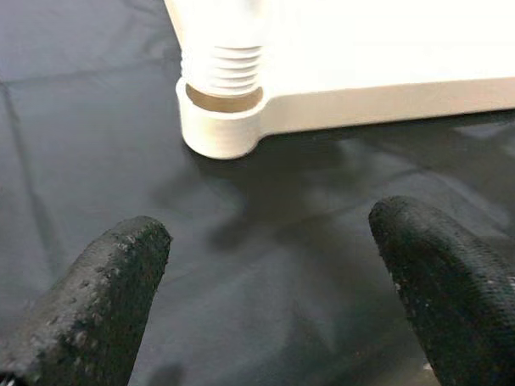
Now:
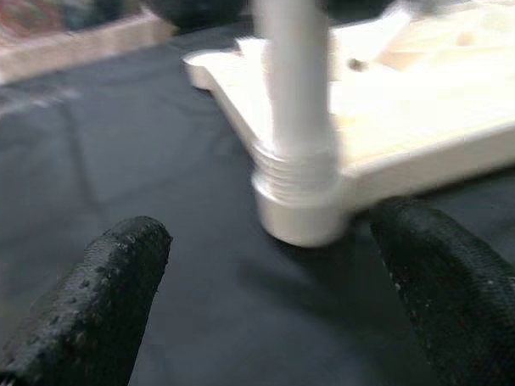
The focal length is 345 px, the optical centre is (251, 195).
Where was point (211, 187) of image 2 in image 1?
[136, 86]
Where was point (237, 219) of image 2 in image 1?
[156, 122]
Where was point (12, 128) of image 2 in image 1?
out of view
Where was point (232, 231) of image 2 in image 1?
[148, 132]
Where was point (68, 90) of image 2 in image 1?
out of view
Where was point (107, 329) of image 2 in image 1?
on the gripper
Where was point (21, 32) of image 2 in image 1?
out of view
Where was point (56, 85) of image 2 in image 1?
out of view
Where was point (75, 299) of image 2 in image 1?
on the gripper
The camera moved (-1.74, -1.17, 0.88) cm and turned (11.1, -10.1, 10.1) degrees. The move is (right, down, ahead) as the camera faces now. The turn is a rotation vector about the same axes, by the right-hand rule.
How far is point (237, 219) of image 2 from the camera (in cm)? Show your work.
Match in image 1: (156, 122)
Lens distortion: small
With the camera's turn undone = (156, 122) rotated by (-11.1, 10.1, -10.1) degrees = (215, 203)
Disparity in x = 215 - 237 = -22 px
Pixels from centre = 215 - 251 = -36 px
Depth = (focal length * move right - pixels from centre * move ahead) / disparity = (345 * (-1.74) - (-36) * 0.88) / (-22) = (-600.3 - (-31.68)) / (-22) = -568.62 / (-22) = 25.8 cm
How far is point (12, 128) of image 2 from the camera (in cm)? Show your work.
Match in image 1: out of view, so can't triangulate
Depth by eye ≈ 43.6 cm
